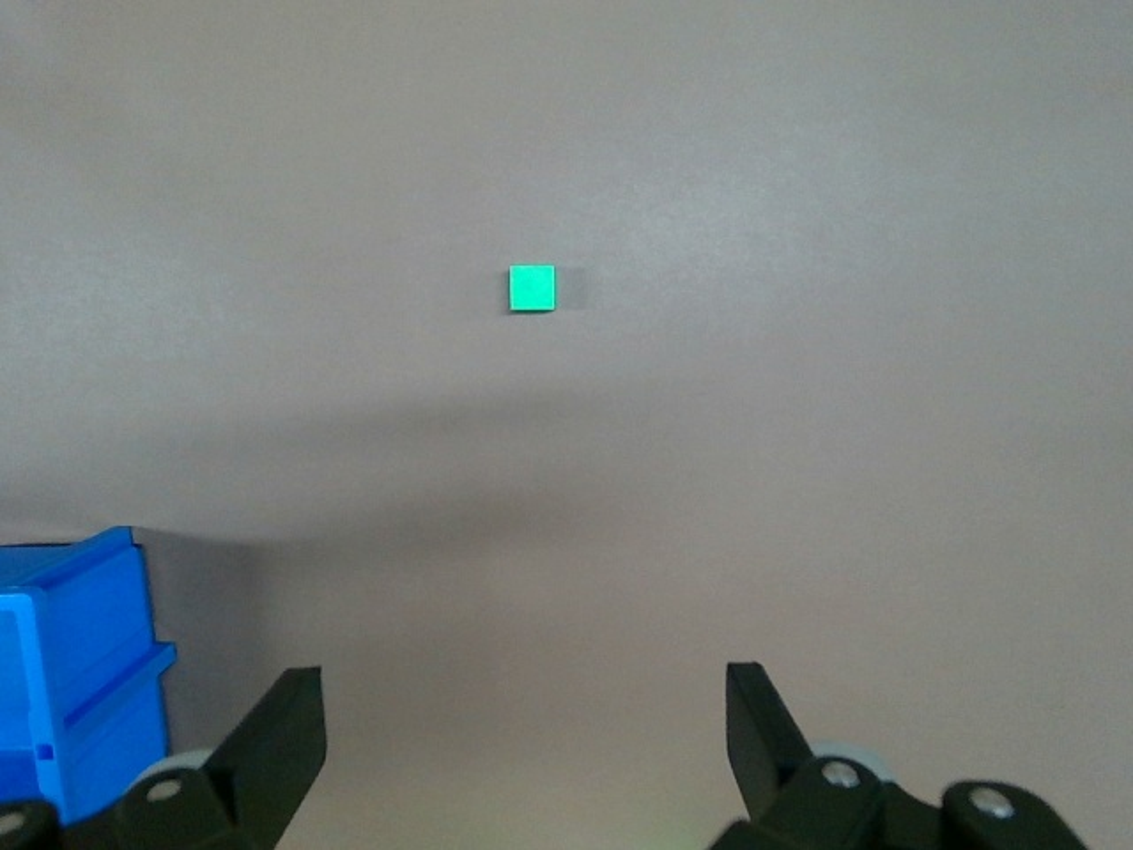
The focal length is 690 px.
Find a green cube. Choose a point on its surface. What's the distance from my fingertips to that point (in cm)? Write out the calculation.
Where the fingertips would meet: at (525, 677), depth: about 16.4 cm
Green cube: at (533, 282), depth: about 55.5 cm
Forward = object depth - fingertip depth = 55.5 - 16.4 = 39.1 cm
Right of the fingertips: about -1.9 cm
Down from the fingertips: about -17.7 cm
Total distance = sqrt(forward^2 + right^2 + down^2) = sqrt(39.1^2 + (-1.9)^2 + (-17.7)^2) = 43.0 cm
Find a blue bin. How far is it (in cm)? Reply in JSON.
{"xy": [84, 663], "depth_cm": 55.2}
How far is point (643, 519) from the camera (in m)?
0.614
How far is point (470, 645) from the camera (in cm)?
64.3
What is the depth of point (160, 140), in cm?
56.3
